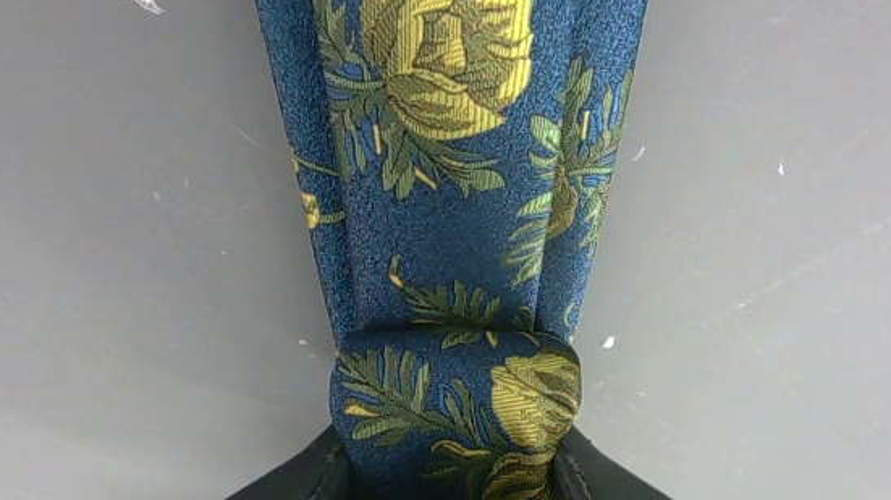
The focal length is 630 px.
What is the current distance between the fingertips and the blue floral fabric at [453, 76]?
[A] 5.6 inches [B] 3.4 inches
[B]
